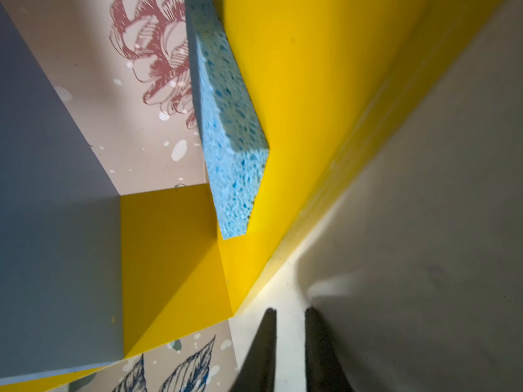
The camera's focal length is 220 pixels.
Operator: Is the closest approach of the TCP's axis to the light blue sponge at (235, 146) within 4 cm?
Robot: No.
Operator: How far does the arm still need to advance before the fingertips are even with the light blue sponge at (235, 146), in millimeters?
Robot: 11 mm.
